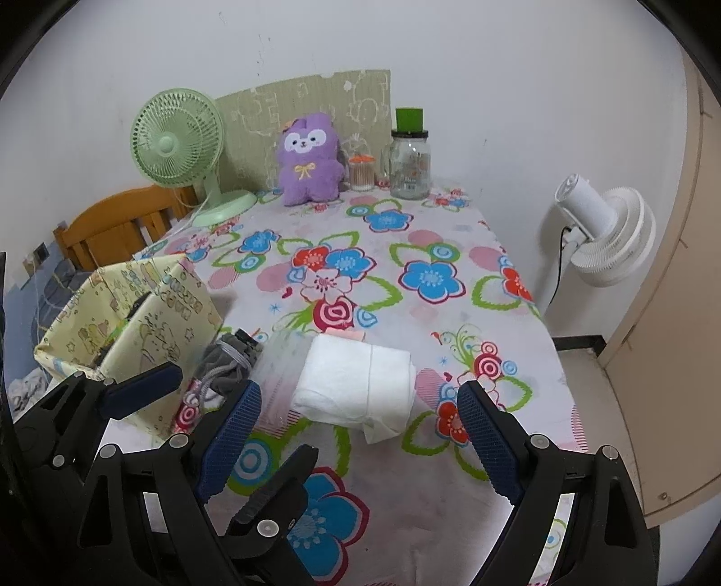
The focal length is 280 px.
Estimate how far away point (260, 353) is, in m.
0.263
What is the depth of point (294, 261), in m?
0.372
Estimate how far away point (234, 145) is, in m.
0.573
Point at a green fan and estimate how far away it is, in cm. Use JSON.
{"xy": [180, 140], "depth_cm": 36.3}
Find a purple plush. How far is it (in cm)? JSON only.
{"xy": [309, 162], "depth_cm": 49.7}
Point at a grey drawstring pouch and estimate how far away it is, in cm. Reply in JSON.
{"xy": [225, 365], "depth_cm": 21.2}
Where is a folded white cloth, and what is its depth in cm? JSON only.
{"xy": [356, 383], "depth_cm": 20.0}
